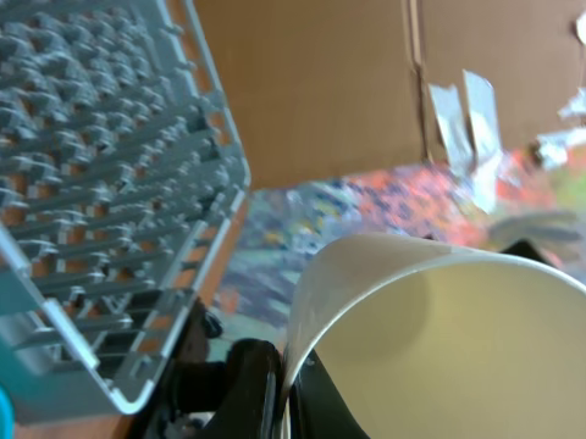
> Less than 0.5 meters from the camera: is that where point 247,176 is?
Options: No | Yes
No
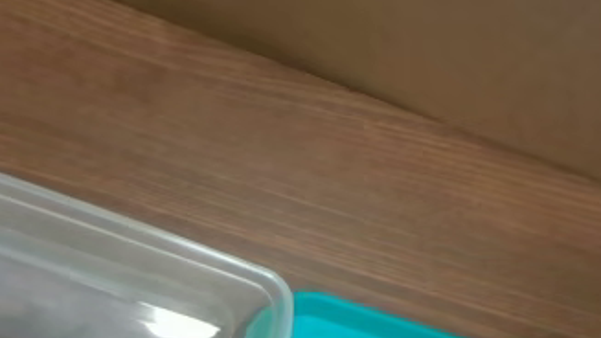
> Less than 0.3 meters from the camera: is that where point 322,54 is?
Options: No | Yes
No
